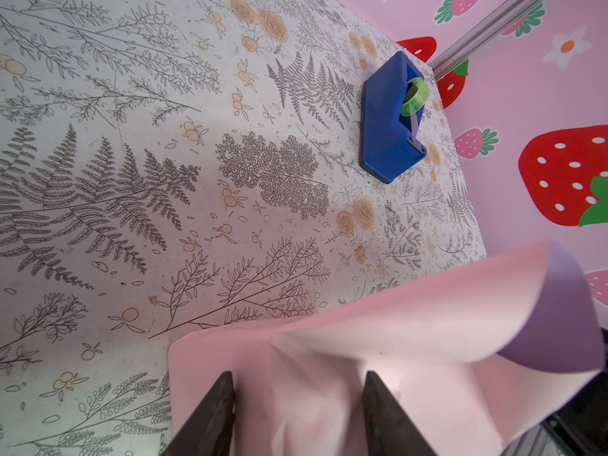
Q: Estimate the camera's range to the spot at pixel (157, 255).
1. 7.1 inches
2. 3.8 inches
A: 1
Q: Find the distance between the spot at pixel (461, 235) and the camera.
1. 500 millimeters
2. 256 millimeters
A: 1
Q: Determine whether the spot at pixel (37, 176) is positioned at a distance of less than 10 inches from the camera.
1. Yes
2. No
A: 1
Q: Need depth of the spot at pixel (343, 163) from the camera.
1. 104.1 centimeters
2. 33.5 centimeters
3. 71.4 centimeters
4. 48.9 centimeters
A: 2
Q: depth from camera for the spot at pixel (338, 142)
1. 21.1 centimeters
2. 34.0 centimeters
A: 2
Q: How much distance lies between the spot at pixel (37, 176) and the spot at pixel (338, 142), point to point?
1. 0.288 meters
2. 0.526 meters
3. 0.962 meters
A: 1
